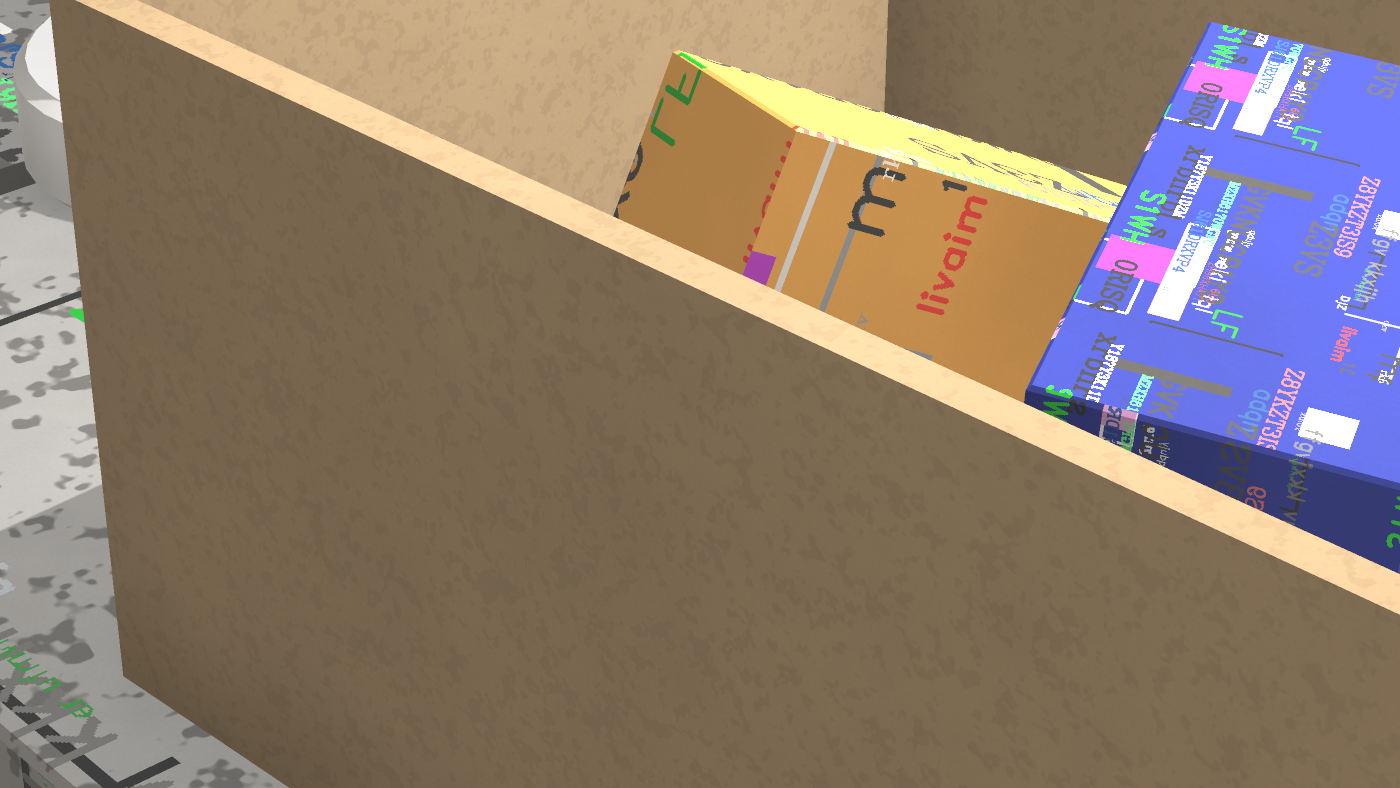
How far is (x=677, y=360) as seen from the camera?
20.86 inches

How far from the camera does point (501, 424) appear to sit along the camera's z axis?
0.573 m

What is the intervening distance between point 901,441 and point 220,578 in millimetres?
219

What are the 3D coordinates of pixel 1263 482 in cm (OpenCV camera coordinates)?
(9.2, 1.4, 50.9)

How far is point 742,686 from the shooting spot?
550 mm

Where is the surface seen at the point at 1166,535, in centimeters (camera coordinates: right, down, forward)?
(6.9, 2.1, 46.3)

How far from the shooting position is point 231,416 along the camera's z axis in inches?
25.19

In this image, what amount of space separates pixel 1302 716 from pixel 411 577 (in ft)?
0.702

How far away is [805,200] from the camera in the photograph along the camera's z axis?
0.613 m

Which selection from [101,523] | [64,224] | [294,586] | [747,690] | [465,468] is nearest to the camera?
[747,690]

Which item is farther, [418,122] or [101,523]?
[101,523]

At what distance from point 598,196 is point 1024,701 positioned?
0.291 m

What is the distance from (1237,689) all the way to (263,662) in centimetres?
26.8

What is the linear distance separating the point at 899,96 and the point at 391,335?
27.4 centimetres

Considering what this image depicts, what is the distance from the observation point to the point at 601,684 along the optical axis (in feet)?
1.906

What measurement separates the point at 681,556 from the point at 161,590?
0.181 meters

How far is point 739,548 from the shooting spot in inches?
21.13

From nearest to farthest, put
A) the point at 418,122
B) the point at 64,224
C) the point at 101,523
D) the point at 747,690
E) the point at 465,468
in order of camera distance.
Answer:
the point at 747,690
the point at 465,468
the point at 418,122
the point at 101,523
the point at 64,224

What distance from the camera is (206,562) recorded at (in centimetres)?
66.9

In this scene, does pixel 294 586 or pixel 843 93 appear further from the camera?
pixel 843 93

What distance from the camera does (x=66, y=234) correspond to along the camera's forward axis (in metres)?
0.906

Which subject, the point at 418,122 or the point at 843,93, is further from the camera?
the point at 843,93

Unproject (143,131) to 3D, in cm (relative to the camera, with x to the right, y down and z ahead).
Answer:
(-11.1, -5.3, 62.4)
